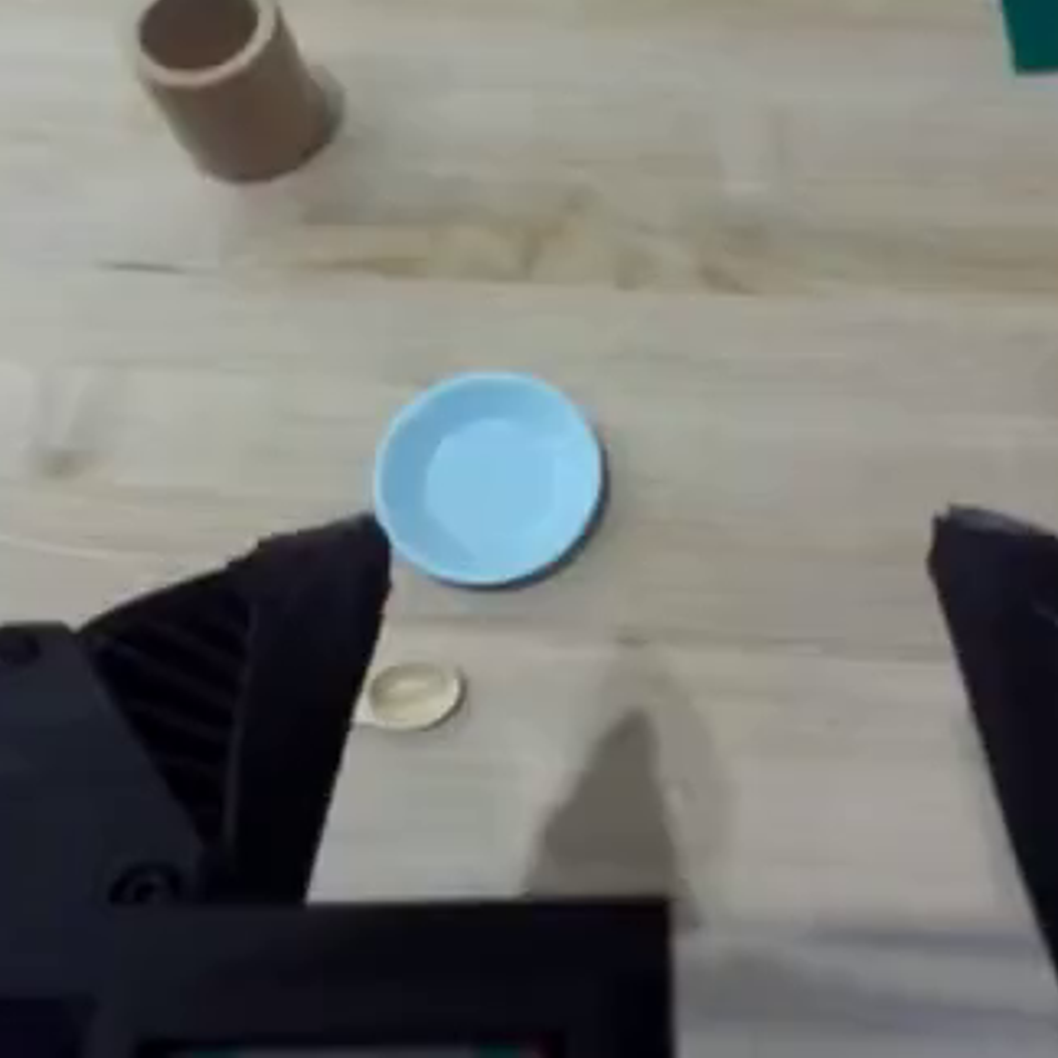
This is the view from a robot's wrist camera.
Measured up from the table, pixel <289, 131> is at 1.9 cm.
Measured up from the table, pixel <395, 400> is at 0.0 cm.
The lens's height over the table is 39.0 cm.
